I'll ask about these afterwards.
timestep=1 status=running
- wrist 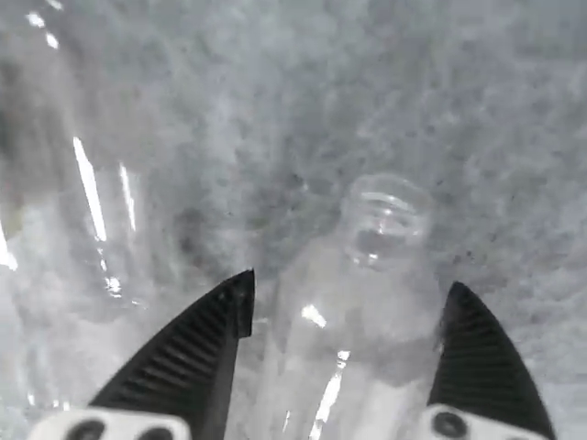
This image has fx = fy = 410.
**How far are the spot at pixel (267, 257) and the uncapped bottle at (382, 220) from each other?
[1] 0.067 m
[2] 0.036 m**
2

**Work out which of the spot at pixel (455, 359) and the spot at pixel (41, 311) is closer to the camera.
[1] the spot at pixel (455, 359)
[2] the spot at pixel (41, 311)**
1

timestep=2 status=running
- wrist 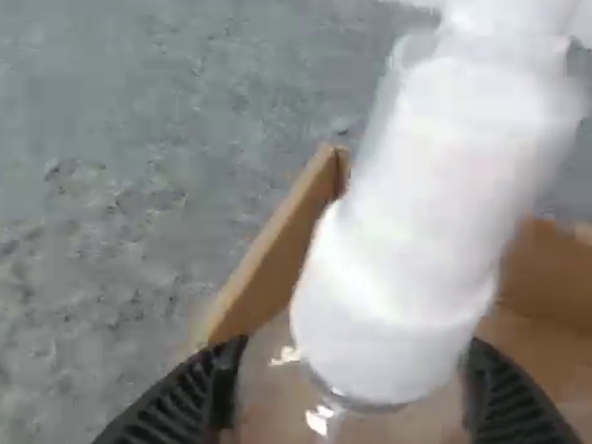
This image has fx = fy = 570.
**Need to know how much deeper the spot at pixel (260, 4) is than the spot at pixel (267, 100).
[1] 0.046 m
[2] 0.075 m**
1

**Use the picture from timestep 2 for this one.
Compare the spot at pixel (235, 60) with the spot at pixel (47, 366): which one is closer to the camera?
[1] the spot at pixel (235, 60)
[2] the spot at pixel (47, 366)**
2

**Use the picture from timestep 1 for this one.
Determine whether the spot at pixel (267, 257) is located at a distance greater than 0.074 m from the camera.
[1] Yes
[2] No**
1

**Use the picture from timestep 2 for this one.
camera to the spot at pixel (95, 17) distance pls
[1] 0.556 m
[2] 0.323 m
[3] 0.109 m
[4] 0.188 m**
2

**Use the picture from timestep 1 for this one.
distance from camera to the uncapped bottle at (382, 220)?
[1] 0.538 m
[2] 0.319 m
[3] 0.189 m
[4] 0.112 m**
4

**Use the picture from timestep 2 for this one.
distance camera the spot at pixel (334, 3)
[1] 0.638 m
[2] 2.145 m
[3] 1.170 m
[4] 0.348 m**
4

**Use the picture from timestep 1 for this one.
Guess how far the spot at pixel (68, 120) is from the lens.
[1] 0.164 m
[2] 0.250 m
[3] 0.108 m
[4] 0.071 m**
3

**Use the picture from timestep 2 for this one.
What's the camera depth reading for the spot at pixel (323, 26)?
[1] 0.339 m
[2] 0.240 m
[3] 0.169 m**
1

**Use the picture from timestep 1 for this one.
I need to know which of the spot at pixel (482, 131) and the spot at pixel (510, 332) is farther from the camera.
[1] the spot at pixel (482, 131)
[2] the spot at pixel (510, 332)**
2

